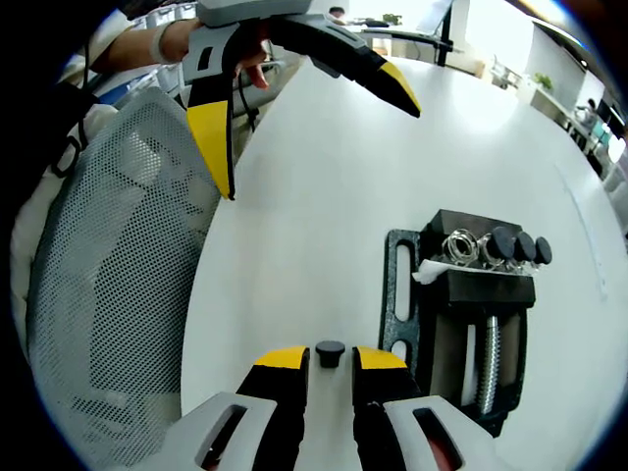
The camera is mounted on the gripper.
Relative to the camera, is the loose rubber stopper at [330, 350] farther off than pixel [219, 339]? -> No
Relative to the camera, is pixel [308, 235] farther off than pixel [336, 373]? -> Yes
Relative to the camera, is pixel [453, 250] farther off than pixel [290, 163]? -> No
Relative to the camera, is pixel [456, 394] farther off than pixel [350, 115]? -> No
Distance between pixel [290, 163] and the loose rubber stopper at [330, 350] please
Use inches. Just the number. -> 7.2
